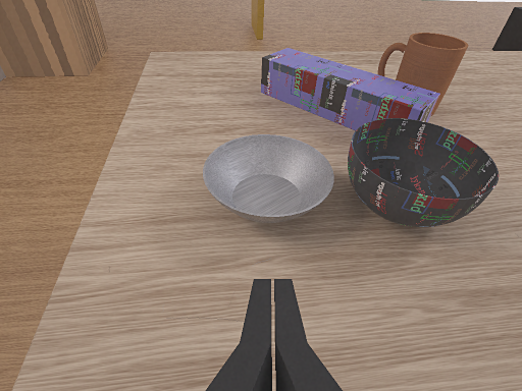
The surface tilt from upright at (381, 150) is 26°.
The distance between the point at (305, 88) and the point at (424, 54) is 16 centimetres.
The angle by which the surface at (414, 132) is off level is 85°.
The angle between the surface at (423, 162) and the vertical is 32°.
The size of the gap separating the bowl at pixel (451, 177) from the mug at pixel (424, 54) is 14 centimetres.
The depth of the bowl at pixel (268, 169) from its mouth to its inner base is 3 centimetres.
